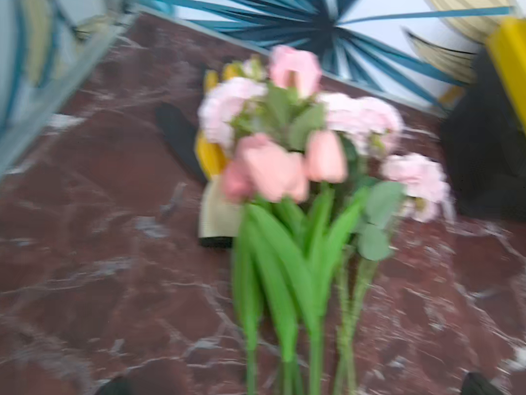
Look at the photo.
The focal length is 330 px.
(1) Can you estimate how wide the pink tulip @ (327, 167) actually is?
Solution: Looks like 34 millimetres.
